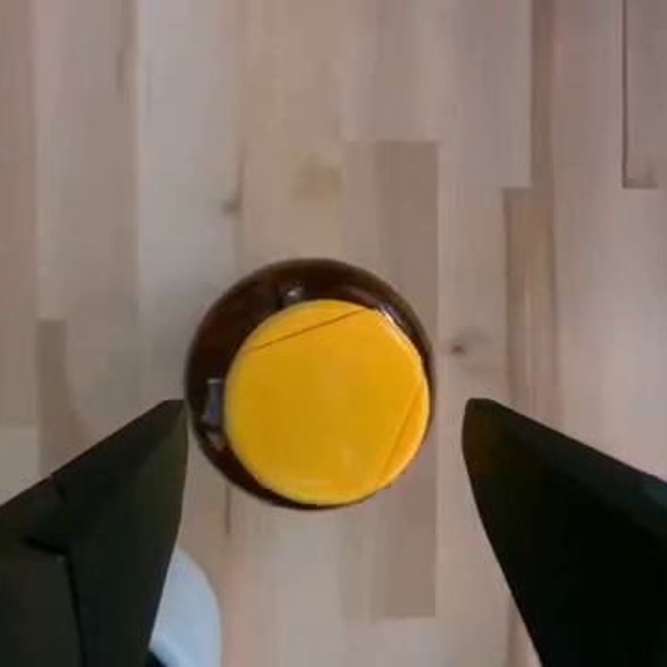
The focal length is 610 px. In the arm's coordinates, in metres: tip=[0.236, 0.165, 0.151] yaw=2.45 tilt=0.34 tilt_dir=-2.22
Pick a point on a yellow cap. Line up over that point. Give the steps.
Yellow cap: pixel (327, 382)
Where the gripper would land: (332, 414)
Error right in the image ≈ -0.001 m
Error up in the image ≈ 0.007 m
Image right, in the arm's axes = (cos(yaw), sin(yaw)) = (cos(2.45), sin(2.45)) = (-0.770, 0.638)
Image up, in the arm's axes = (-sin(yaw), cos(yaw)) = (-0.638, -0.770)
Move = error right × image right + error up × image up = -0.001 × (-0.770, 0.638) + 0.007 × (-0.638, -0.770) = (-0.004, -0.006) m
New position = tip + move = (0.236, 0.165) + (-0.004, -0.006) = (0.232, 0.159) m
Length of the move = √((-0.004)² + (-0.006)²) = 0.007 m
Already lined up (within 0.02 m)? 0.007 < 0.02, so yes
